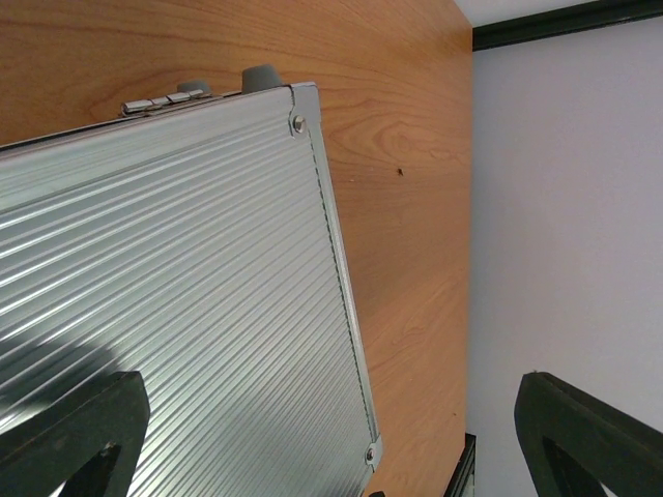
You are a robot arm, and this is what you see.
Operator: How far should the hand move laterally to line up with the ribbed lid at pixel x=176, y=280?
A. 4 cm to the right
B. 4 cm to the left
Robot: B
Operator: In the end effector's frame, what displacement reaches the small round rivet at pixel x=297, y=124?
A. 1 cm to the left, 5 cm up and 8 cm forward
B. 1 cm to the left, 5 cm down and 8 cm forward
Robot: A
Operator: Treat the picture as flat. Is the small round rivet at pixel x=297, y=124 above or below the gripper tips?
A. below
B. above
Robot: B
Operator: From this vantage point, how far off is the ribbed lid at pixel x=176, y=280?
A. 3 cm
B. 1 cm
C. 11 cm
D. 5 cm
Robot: C
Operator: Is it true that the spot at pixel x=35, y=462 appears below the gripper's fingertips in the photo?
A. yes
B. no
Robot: A
